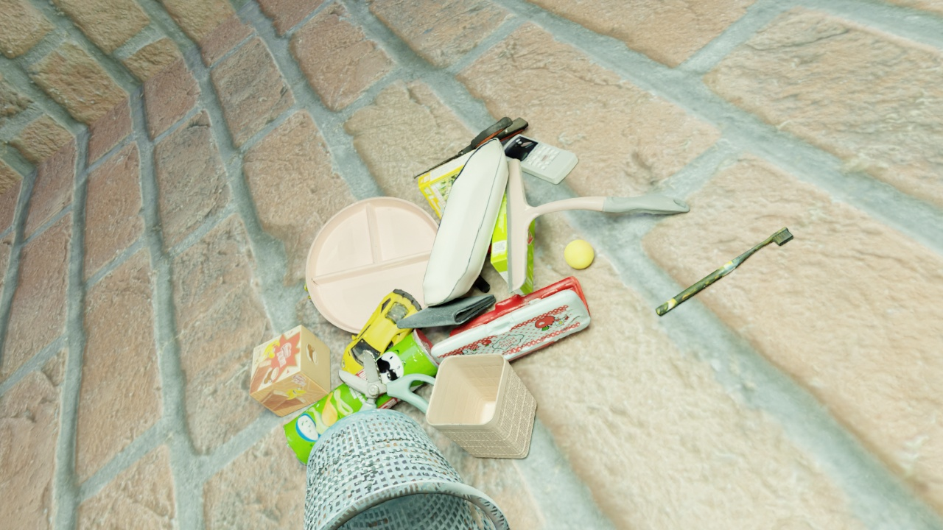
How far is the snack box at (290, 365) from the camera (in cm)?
104.2
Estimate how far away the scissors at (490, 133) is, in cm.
113.5
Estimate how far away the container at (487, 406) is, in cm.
80.4
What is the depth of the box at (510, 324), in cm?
88.2
